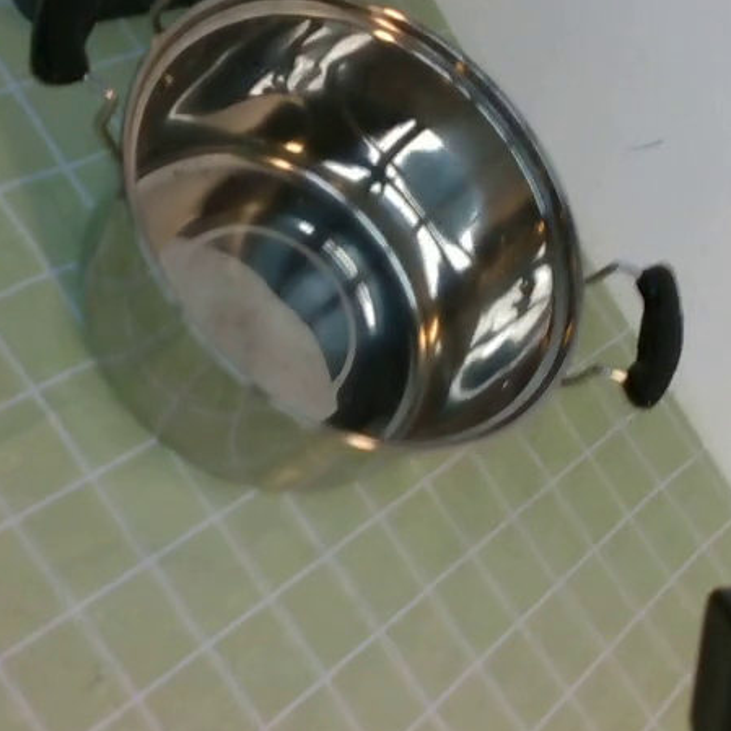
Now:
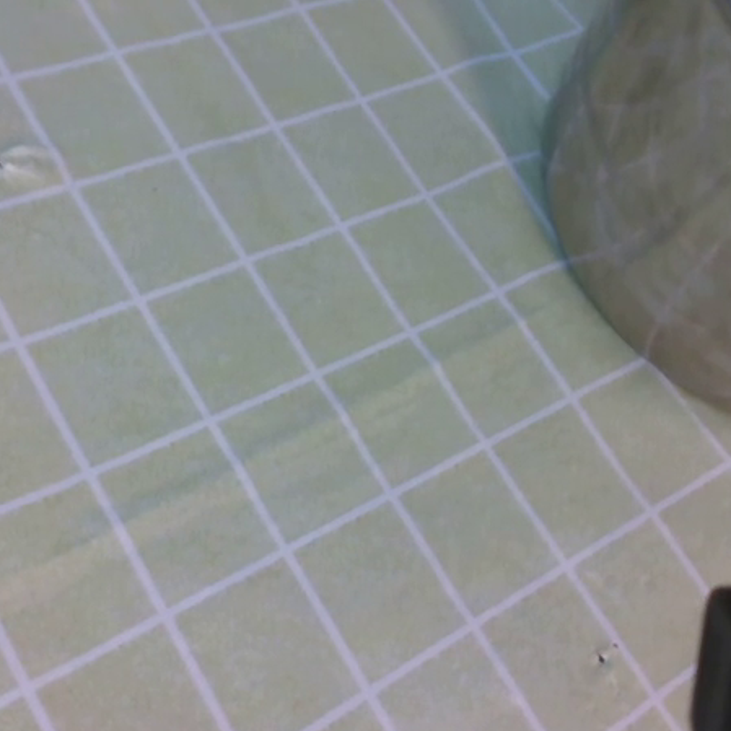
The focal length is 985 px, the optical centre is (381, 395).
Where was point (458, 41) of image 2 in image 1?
[13, 159]
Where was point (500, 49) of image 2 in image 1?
[53, 165]
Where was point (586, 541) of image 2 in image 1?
[92, 589]
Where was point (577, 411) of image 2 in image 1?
[94, 486]
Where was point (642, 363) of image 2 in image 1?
[153, 443]
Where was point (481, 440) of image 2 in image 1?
[9, 517]
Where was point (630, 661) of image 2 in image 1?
[118, 676]
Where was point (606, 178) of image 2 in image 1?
[111, 315]
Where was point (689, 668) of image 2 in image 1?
[164, 675]
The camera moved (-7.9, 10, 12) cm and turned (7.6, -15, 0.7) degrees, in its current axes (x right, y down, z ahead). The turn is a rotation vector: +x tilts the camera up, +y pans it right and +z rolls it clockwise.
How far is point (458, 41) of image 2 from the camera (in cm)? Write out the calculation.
Match in image 1: (13, 159)
Lens distortion: small
Without the rotation = (13, 159) rotated by (-7.6, 15, -0.7) degrees = (290, 307)
Parallax in y = 307 - 41 = 266 px
Pixels from centre = 307 - 395 = -88 px
Depth = (focal length · move down - pixels from centre · move ahead) / parallax = (985 · 10 - (-88) · 12) / 266 = (9850 - (-1056)) / 266 = 10906 / 266 = 41.0 cm
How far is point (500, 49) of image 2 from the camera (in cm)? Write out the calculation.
Match in image 1: (53, 165)
Lens distortion: small
Without the rotation = (53, 165) rotated by (-7.6, 15, -0.7) degrees = (325, 310)
Parallax in y = 310 - 49 = 261 px
Pixels from centre = 310 - 395 = -85 px
Depth = (focal length · move down - pixels from centre · move ahead) / parallax = (985 · 10 - (-85) · 12) / 261 = (9850 - (-1020)) / 261 = 10870 / 261 = 41.6 cm
